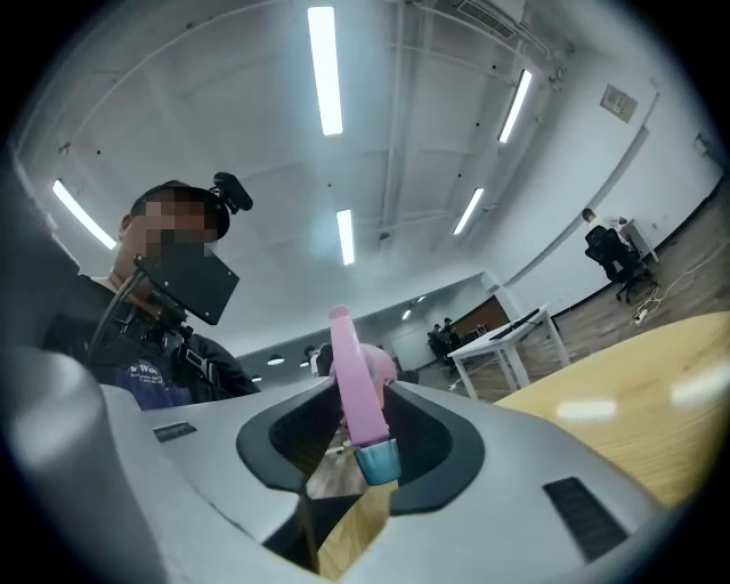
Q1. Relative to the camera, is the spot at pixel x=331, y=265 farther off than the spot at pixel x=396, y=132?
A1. yes

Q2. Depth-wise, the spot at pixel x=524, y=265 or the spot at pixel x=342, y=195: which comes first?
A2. the spot at pixel x=342, y=195

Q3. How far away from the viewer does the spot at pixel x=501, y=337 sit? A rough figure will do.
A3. The spot at pixel x=501, y=337 sits about 1.1 m away.

